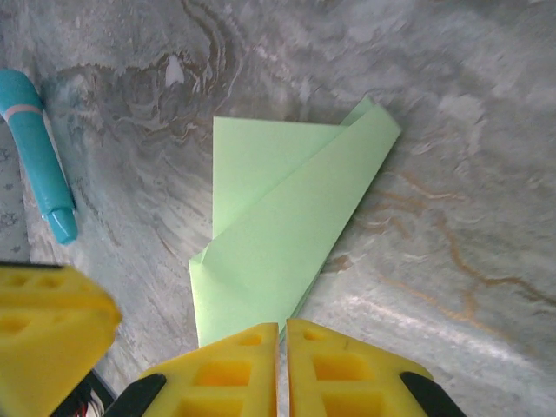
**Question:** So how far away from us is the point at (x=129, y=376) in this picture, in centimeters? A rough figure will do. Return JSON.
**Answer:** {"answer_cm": 32}

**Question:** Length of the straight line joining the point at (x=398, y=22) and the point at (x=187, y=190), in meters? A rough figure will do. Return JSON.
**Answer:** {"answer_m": 0.15}

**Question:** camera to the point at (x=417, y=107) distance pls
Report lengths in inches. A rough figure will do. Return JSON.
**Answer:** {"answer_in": 4}

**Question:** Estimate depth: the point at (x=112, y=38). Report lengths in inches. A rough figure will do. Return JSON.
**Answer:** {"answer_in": 10}

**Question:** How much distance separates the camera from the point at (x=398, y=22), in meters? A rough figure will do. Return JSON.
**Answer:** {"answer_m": 0.11}

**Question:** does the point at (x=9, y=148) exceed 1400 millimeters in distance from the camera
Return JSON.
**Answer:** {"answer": false}

